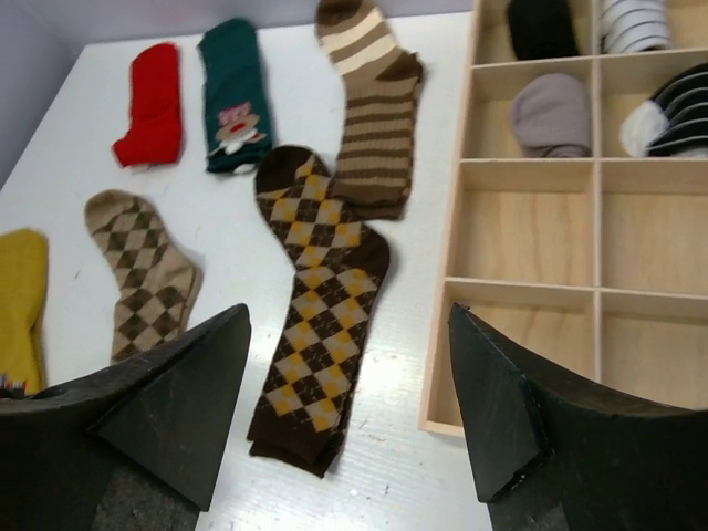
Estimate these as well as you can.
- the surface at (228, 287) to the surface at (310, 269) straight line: 10 cm
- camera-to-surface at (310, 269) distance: 41 cm
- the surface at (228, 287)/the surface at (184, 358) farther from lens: the surface at (228, 287)
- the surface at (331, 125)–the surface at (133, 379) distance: 45 cm
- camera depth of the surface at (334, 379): 37 cm
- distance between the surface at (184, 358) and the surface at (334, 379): 28 cm
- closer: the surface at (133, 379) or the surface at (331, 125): the surface at (133, 379)
